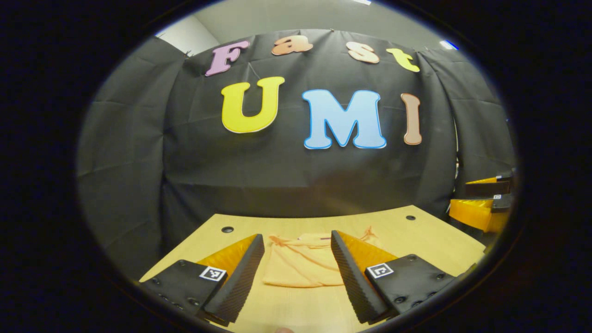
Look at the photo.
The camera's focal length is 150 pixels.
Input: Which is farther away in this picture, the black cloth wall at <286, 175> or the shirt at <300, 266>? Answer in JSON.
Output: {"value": "black cloth wall"}
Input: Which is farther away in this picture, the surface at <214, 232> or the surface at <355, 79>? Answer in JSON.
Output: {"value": "surface at <355, 79>"}
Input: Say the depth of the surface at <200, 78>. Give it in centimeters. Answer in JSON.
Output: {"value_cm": 59.7}
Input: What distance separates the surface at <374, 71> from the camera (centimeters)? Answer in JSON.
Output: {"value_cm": 58.3}
